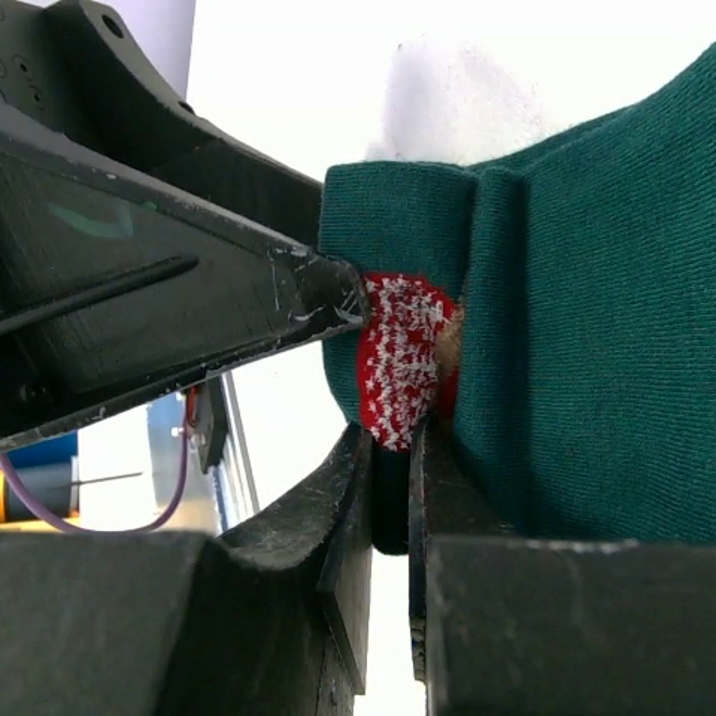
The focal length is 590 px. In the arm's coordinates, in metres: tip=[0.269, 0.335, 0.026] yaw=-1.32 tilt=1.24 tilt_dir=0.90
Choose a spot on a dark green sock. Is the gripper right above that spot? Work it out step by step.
Dark green sock: at (673, 269)
Going straight down, the gripper lands at: (447, 424)
Error right in the picture ≈ 0.069 m
Error up in the picture ≈ 0.033 m
Picture right, in the arm's axes = (cos(yaw), sin(yaw)) = (cos(-1.32), sin(-1.32)) = (0.248, -0.969)
Picture up, in the arm's axes = (-sin(yaw), cos(yaw)) = (0.969, 0.248)
Move = error right · picture right + error up · picture up = 0.069 · (0.248, -0.969) + 0.033 · (0.969, 0.248) = (0.049, -0.059) m
Goal = tip + move = (0.269, 0.335) + (0.049, -0.059) = (0.318, 0.276) m
Distance to move = √(0.049² + (-0.059)²) = 0.077 m
Lined up (within 0.02 m)? 0.077 ≥ 0.02, so no
